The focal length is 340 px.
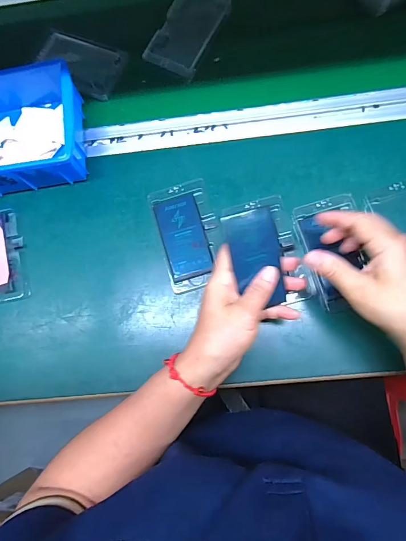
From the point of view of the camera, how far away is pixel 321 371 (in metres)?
0.378

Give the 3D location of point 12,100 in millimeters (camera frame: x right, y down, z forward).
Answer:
(-254, -227, 457)

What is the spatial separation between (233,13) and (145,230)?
321mm

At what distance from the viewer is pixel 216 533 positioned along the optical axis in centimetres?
20.5

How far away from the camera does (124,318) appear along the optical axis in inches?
15.98

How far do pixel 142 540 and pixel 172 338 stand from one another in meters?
0.210

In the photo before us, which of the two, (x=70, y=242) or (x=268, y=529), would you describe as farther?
(x=70, y=242)

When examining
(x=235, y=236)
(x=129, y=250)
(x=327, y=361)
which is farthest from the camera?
(x=129, y=250)

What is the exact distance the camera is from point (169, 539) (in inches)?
8.04

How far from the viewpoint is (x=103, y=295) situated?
0.416 m

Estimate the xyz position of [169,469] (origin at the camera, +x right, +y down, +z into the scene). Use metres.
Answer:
(-0.028, 0.162, 0.279)

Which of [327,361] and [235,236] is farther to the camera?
[327,361]

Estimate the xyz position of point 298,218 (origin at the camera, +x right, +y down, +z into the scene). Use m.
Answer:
(0.112, -0.061, 0.403)

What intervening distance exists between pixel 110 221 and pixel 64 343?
0.518ft

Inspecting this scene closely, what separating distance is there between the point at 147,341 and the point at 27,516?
0.609 ft

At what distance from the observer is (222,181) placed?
0.422 m

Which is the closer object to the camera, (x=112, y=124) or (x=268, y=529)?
(x=268, y=529)

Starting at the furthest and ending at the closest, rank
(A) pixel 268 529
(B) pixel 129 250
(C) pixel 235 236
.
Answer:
(B) pixel 129 250, (C) pixel 235 236, (A) pixel 268 529

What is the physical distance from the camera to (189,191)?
0.419 meters

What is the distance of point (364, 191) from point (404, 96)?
0.144m

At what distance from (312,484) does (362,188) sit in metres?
0.317

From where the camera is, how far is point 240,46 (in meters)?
0.472

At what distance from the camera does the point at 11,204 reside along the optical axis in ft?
1.444
